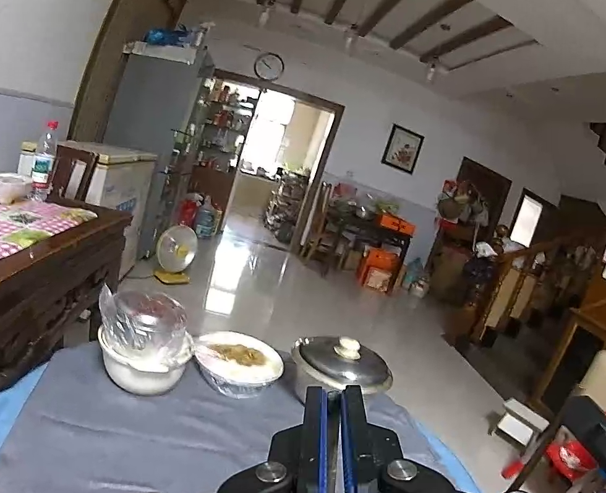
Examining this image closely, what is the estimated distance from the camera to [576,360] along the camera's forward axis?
191.2cm

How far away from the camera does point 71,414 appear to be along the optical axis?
0.476 meters

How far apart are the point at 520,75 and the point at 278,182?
3.361 meters

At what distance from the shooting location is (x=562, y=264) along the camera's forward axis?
3.166m

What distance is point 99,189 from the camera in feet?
5.297

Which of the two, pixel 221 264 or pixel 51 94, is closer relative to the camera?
pixel 51 94

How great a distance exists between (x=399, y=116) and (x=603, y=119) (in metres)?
2.668

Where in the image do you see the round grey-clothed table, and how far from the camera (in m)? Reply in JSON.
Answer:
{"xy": [92, 468], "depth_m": 0.398}

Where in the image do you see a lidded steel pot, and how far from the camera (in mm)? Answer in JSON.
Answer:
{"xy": [342, 364], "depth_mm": 713}

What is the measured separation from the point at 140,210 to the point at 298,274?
75.83 inches

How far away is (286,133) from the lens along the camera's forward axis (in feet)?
16.247

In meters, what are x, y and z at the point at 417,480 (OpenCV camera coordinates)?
(0.023, 0.048, 0.065)

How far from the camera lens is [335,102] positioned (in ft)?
15.272

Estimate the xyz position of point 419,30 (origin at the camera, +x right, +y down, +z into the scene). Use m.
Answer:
(1.069, -2.136, 3.133)

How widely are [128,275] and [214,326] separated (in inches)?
35.20

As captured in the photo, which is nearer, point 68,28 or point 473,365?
point 68,28

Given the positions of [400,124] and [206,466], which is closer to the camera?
[206,466]

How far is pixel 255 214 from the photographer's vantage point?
535.2 centimetres

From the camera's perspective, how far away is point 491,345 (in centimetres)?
303.5
